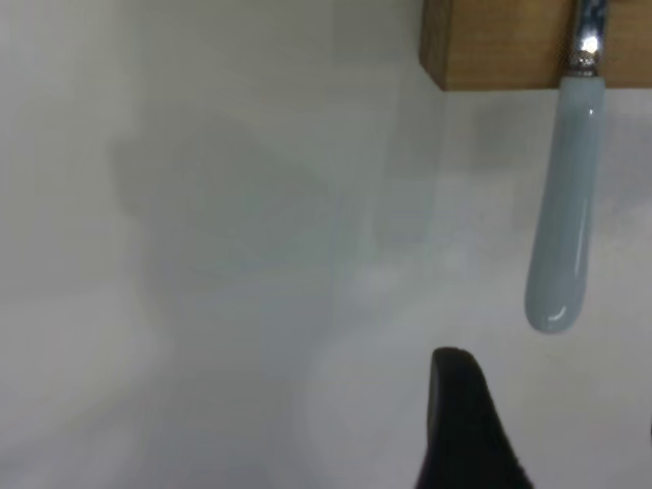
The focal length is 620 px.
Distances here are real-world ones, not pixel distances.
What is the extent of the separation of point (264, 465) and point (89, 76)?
0.150 m

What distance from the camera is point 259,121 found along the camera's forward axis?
0.577 feet

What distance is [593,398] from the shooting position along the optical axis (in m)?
0.231

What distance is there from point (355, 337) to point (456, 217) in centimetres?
5.4

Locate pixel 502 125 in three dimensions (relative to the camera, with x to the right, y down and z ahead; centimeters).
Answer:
(4.9, -3.6, 18.1)

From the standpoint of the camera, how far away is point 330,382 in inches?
8.67

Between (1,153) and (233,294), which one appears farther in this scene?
(233,294)

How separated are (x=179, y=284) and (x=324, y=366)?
0.188 ft

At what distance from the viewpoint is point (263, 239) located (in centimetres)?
19.3

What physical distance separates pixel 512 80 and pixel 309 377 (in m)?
0.125

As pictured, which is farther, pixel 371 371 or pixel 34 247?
pixel 371 371

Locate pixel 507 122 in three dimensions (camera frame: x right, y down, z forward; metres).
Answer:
(0.050, -0.037, 0.180)

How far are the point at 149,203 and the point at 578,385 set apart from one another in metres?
0.162

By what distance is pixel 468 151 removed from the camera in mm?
184

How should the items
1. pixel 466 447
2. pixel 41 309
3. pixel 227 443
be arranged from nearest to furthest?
pixel 466 447 → pixel 41 309 → pixel 227 443

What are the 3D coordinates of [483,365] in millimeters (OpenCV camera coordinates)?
(53, 40, 221)

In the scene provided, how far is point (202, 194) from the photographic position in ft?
0.606

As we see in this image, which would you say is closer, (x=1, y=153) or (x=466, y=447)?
(x=466, y=447)

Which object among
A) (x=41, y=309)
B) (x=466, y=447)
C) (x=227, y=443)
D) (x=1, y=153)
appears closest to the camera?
(x=466, y=447)

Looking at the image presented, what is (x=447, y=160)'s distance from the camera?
0.185m

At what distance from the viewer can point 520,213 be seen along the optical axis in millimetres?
194

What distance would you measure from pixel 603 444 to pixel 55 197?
8.40 inches

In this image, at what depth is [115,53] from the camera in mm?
165
